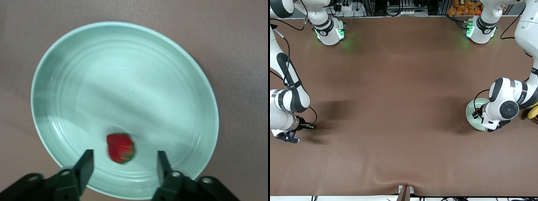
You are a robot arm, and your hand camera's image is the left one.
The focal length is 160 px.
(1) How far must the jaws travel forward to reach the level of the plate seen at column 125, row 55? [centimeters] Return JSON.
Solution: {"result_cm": 0.8}
